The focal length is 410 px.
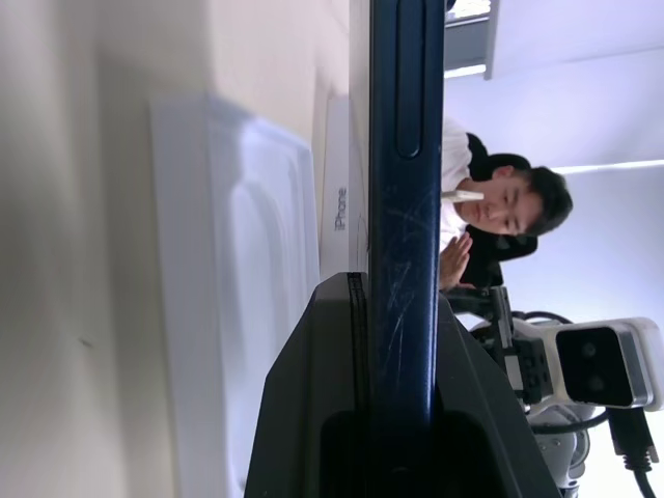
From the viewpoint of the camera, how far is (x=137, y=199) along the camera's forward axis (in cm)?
11.3

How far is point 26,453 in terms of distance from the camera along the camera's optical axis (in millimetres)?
82

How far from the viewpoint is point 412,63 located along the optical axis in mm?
58

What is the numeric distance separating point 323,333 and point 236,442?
10.4 cm

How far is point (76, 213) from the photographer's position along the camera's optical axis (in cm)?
9.4

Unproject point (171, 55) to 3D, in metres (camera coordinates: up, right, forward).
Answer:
(0.062, -0.050, 0.125)

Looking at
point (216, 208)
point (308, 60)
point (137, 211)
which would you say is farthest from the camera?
point (308, 60)

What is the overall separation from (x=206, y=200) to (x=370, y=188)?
0.09 metres

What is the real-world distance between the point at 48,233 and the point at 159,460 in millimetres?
73

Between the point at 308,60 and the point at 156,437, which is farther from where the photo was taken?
the point at 308,60

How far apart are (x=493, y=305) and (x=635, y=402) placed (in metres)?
0.08

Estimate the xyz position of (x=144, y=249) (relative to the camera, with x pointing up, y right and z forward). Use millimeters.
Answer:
(1, -53, 115)

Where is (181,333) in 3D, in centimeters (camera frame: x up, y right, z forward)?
(-2.5, -4.7, 12.8)

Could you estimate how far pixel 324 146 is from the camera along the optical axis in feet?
0.89

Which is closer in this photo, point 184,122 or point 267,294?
point 184,122

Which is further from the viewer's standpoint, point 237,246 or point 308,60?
point 308,60

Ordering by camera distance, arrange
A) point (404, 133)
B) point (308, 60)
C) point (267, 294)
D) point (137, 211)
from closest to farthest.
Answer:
1. point (404, 133)
2. point (137, 211)
3. point (267, 294)
4. point (308, 60)

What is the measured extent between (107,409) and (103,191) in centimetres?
5.4

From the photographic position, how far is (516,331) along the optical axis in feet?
0.81

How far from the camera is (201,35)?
14.0cm

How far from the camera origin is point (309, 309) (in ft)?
0.26

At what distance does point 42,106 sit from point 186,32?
0.06 m

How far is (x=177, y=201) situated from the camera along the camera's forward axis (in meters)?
0.13
